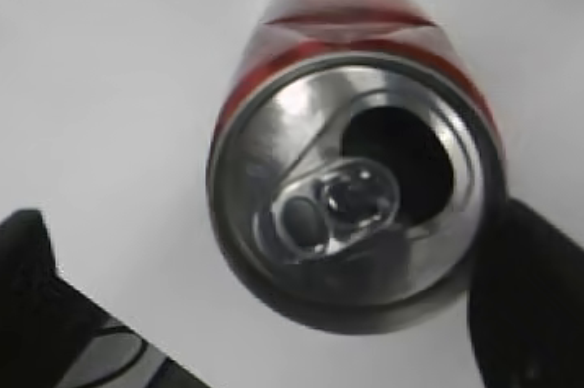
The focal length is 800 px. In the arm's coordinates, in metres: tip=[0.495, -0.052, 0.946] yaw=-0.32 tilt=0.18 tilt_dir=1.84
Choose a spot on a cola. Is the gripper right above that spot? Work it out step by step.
Cola: pixel (354, 181)
Going straight down, the gripper lands at: (276, 223)
Error right in the picture ~ 0.013 m
Error up in the picture ~ 0.009 m
Picture right, in the arm's axes = (cos(yaw), sin(yaw)) = (cos(-0.32), sin(-0.32)) = (0.949, -0.315)
Picture up, in the arm's axes = (-sin(yaw), cos(yaw)) = (0.315, 0.949)
Move = error right * picture right + error up * picture up = 0.013 * (0.949, -0.315) + 0.009 * (0.315, 0.949) = (0.015, 0.004) m
Goal = tip + move = (0.495, -0.052) + (0.015, 0.004) = (0.510, -0.048) m
Length of the move = sqrt(0.015**2 + 0.004**2) = 0.016 m
Lined up (within 0.02 m)? 0.016 < 0.02, so yes
